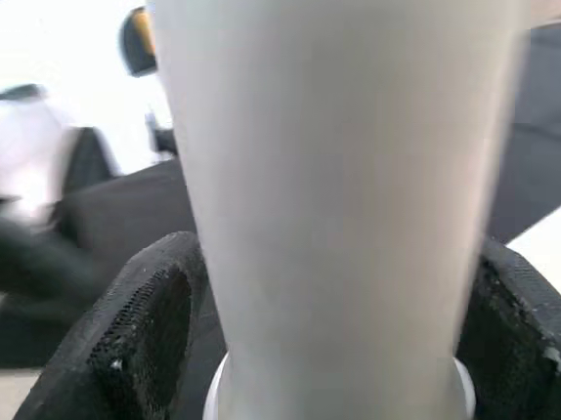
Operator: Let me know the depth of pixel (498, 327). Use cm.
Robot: ~6.5 centimetres
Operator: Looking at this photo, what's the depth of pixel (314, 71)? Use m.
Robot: ~0.039 metres
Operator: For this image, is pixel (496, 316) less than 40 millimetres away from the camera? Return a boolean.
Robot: false
